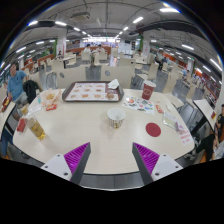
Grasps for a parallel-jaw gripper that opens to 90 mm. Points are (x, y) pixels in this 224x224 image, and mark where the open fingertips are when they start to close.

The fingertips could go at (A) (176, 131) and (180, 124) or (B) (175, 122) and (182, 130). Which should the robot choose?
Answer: A

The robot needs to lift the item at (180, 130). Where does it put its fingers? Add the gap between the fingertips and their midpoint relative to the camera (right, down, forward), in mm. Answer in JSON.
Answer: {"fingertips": [[176, 129], [183, 131]], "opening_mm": 69, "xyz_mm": [411, 117, 398]}

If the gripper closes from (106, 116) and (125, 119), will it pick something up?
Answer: Yes

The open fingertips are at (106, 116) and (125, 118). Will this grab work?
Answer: Yes

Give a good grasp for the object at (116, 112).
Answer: [[106, 116], [125, 119]]

